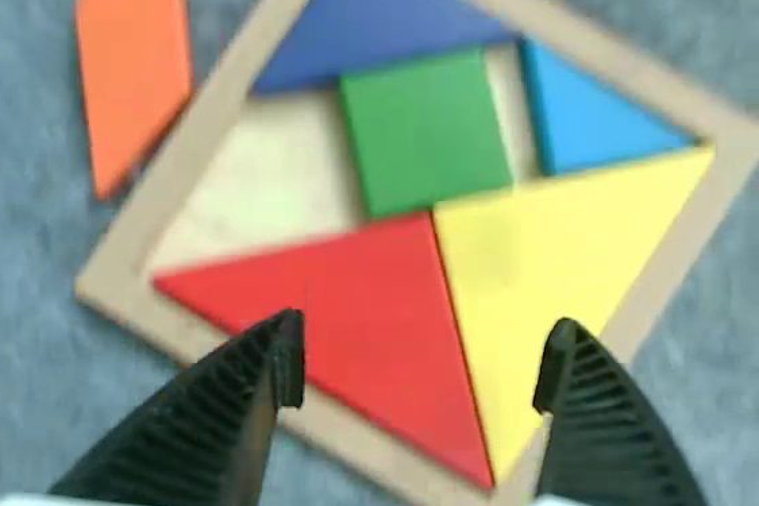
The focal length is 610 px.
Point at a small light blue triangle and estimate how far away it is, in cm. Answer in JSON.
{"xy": [582, 116], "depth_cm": 14.6}
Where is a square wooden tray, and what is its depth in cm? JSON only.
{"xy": [224, 91], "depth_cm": 14.8}
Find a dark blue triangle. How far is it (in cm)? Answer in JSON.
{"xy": [376, 8], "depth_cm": 14.7}
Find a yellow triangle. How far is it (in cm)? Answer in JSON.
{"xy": [557, 253], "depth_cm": 14.4}
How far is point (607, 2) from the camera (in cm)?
15.4
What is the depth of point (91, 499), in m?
0.08
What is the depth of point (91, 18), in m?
0.15
